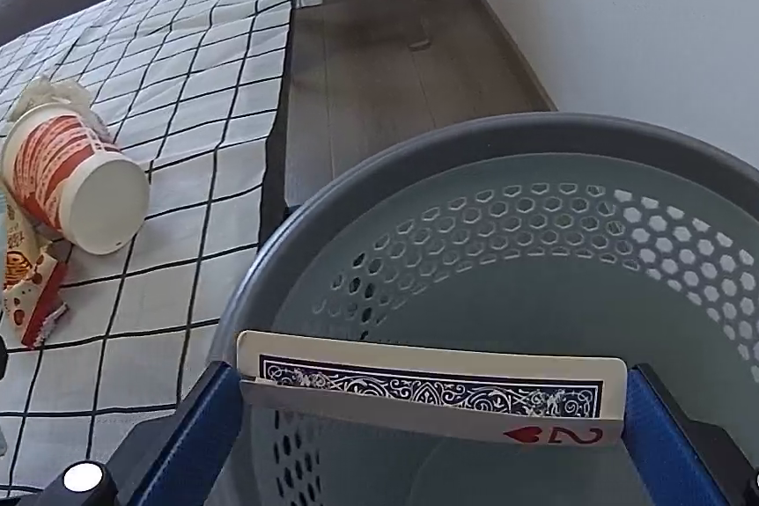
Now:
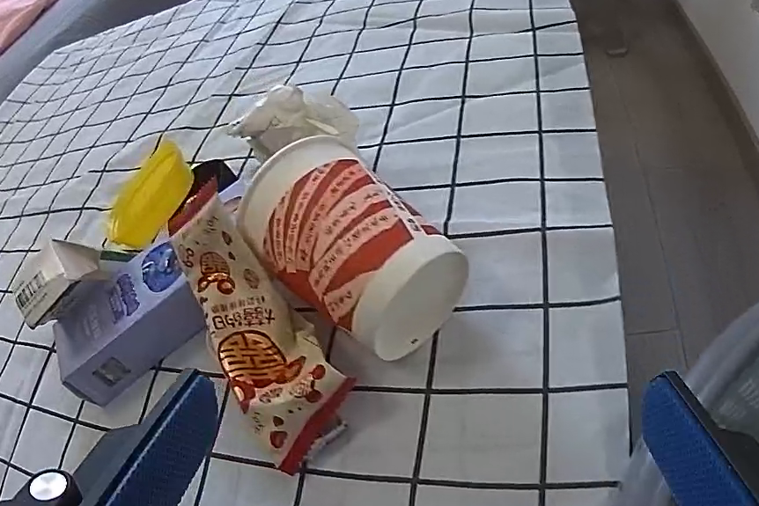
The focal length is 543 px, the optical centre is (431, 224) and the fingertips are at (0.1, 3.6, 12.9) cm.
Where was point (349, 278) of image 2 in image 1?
[53, 187]
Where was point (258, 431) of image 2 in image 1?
[7, 315]
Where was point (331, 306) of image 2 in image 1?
[48, 213]
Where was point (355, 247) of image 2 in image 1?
[58, 165]
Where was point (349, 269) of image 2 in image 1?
[53, 181]
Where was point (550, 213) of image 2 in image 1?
[227, 139]
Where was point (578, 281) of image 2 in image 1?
[237, 180]
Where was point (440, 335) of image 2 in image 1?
[137, 237]
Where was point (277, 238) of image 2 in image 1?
[19, 174]
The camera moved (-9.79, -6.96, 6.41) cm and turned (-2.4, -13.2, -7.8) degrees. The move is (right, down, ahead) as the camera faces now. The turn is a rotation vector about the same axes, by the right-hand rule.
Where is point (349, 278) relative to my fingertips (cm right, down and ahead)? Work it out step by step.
In image 1: (53, 187)
Lens distortion: too large to triangulate
Depth by eye ~ 19.3 cm
Right of the camera = (x - centre x) * depth / focal length = (349 - 431) * 19.3 / 543 = -2.9 cm
Down from the camera = (y - centre y) * depth / focal length = (278 - 224) * 19.3 / 543 = 1.9 cm
From the fingertips = (right, down, depth) - fingertips = (-2.9, 1.9, 19.3) - (0.1, 3.6, 12.9) = (-3.0, -1.7, 6.4) cm
Between the fingers? no
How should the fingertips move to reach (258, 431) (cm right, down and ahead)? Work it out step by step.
In image 1: (7, 315)
Lens distortion: large, but it has little effect on this depth
With the camera's turn undone = (7, 315) rotated by (2.4, 13.2, 7.8) degrees = (176, 239)
Parallax in y = 239 - 431 = -192 px
Pixels from centre = 239 - 224 = 15 px
Depth = (focal length * move down - pixels from centre * move ahead) / parallax = (543 * (-6.96) - 15 * 6.41) / (-192) = (-3779.28 - 96.15) / (-192) = -3875.43 / (-192) = 20.2 cm
Right of the camera ~ -7.1 cm
Down from the camera ~ 8.5 cm
From the fingertips = (right, down, depth) - fingertips = (-7.1, 8.5, 20.2) - (0.1, 3.6, 12.9) = (-7.2, 4.9, 7.3) cm
Between the fingers? no
